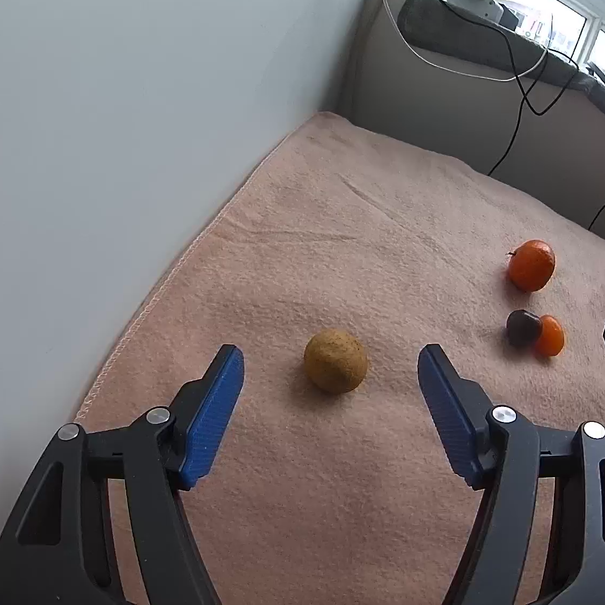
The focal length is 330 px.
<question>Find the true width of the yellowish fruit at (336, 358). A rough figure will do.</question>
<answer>3 centimetres</answer>
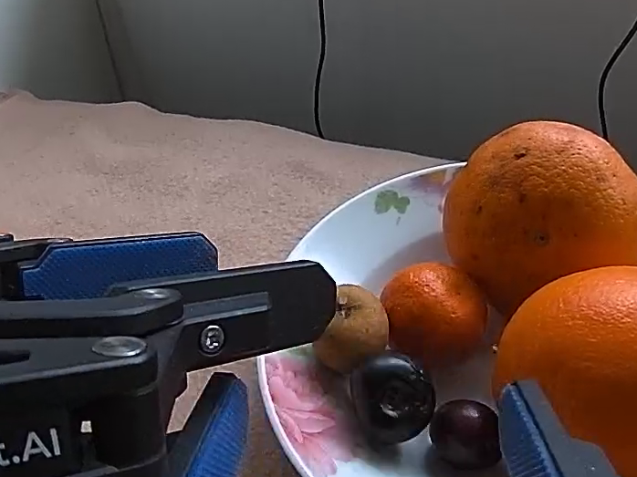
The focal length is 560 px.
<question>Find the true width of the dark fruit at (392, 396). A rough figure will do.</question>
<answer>2 centimetres</answer>
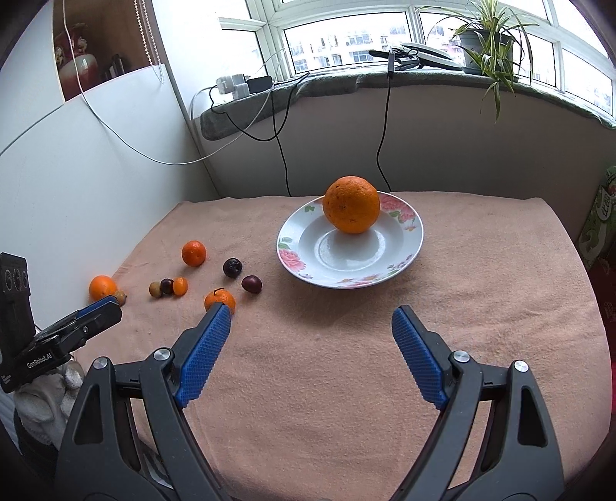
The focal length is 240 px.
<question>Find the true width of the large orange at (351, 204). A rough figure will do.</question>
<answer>7 centimetres</answer>
